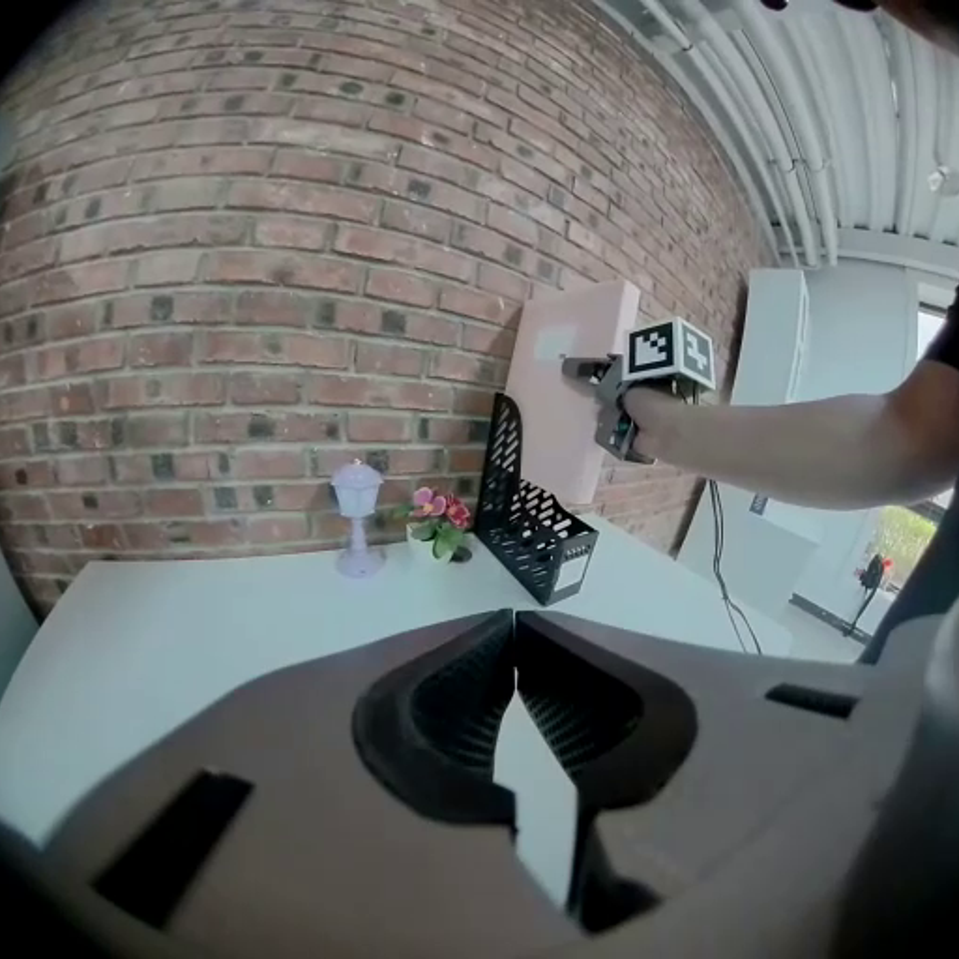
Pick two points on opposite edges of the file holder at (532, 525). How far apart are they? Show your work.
Actual size ≈ 31.7 cm
Opposite edges: (485, 452), (574, 595)
Size in pixels = √((574 − 485)² + (595 − 452)²) = 168 px
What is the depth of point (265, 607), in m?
0.31
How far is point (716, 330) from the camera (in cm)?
96.9
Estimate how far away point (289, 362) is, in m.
0.34
